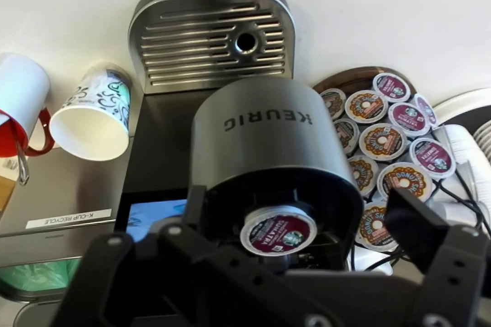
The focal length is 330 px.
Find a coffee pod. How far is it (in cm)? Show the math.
Position in the image: (278, 230)
Endpoints: (239, 235), (317, 226)
Apparent span = sqrt((317 - 239)^2 + (235 - 226)^2) = 79 px
Physical span ≈ 5.0 cm
Distance from the camera = focal length * physical span / apparent span = 330 * 5.0 / 79 = 20.9 cm
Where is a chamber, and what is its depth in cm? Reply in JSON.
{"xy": [330, 195], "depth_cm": 21.0}
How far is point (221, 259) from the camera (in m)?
0.092
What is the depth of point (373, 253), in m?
0.338
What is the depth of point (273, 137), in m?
0.198
